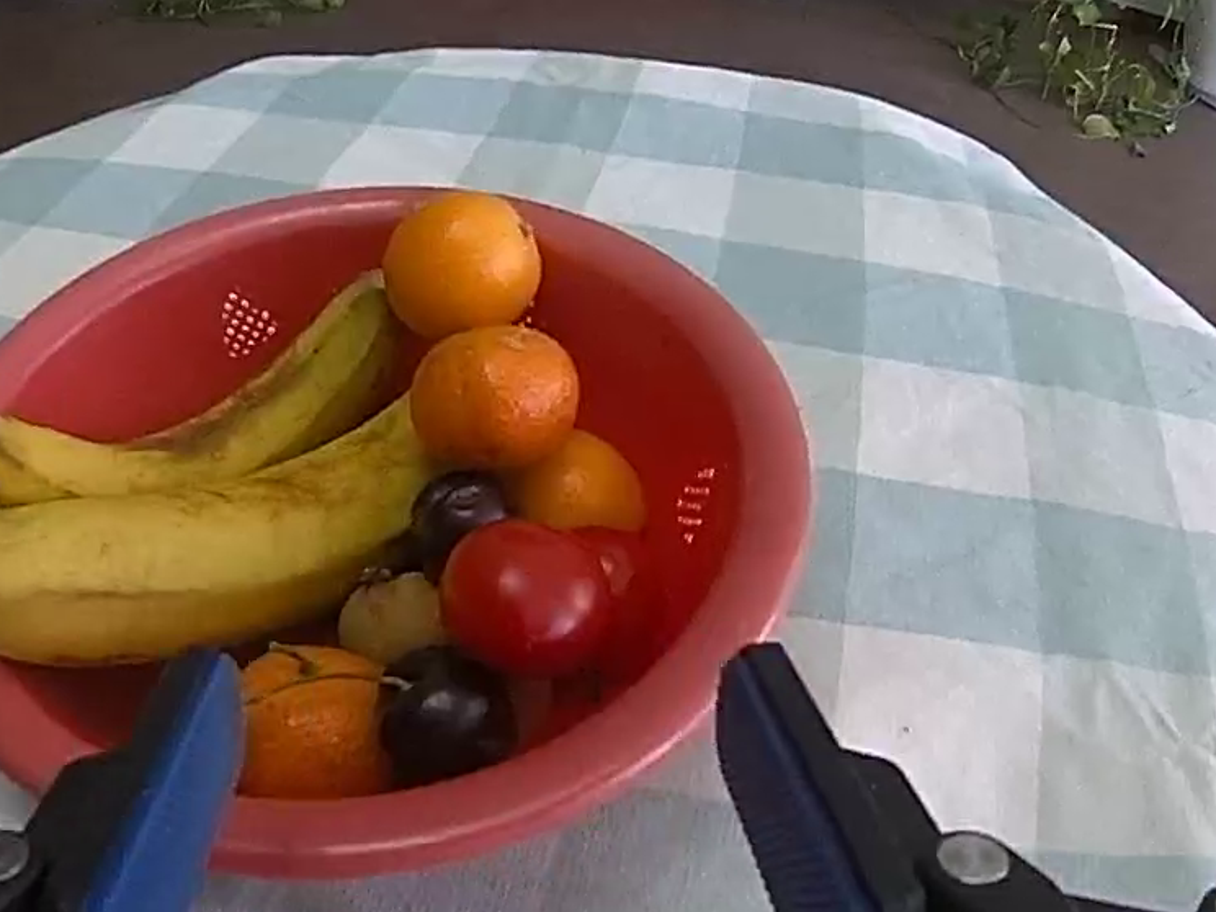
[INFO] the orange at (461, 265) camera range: 24.0 centimeters.
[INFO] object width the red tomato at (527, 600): 3.1 centimeters.
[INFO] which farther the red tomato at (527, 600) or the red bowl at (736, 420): The red bowl.
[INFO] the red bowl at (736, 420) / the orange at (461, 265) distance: 7.6 centimeters.
